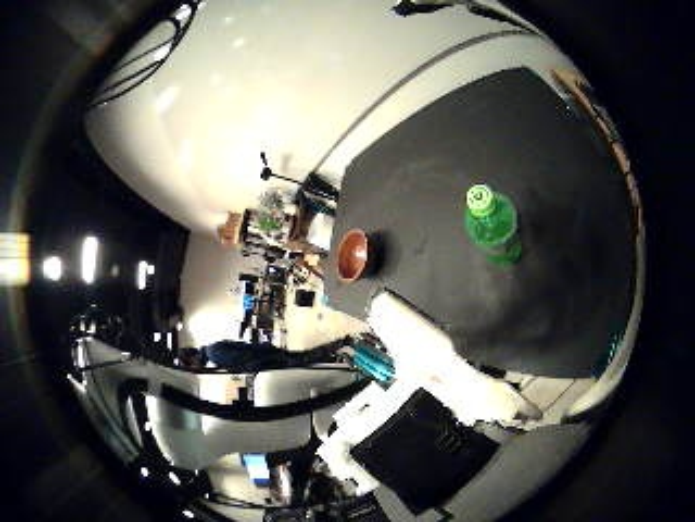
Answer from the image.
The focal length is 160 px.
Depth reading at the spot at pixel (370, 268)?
548 mm

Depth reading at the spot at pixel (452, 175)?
397 mm

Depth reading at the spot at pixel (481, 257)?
306 mm

